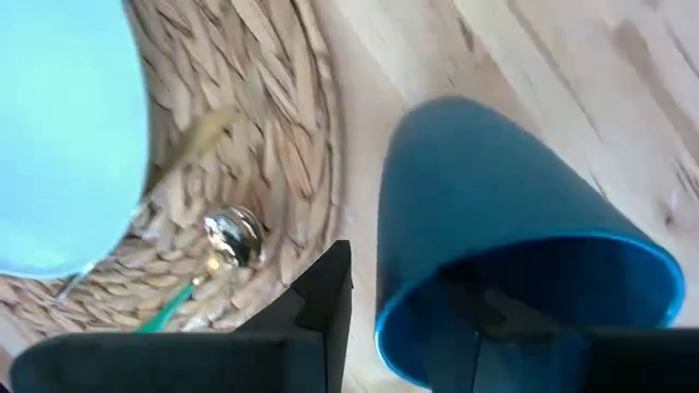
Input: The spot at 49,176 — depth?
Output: 24.0 cm
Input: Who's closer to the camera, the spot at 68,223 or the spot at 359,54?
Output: The spot at 359,54
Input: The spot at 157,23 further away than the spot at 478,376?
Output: Yes
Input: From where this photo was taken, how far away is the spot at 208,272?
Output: 23.4 cm
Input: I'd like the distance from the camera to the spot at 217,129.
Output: 19.7 cm
